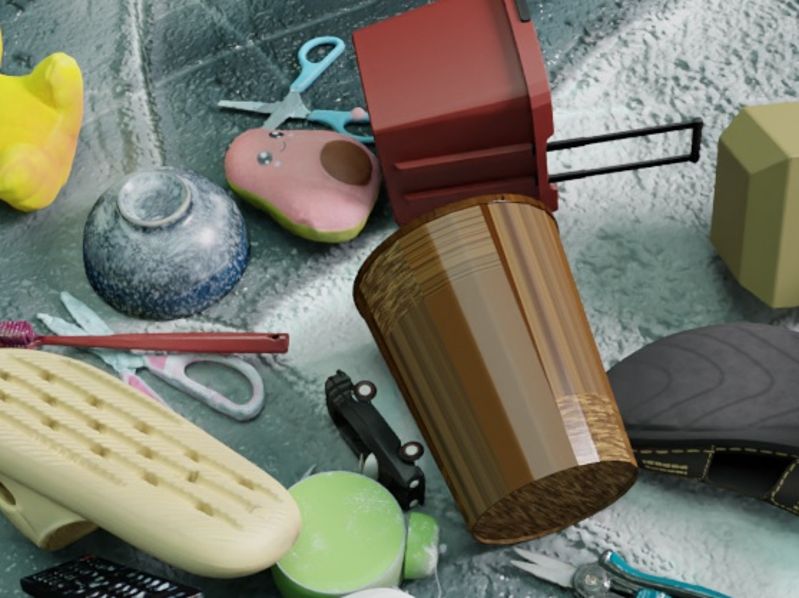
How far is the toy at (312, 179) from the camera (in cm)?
89.2
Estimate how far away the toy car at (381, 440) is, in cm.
79.1
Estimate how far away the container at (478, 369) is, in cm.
76.8
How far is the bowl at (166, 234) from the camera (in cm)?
87.1
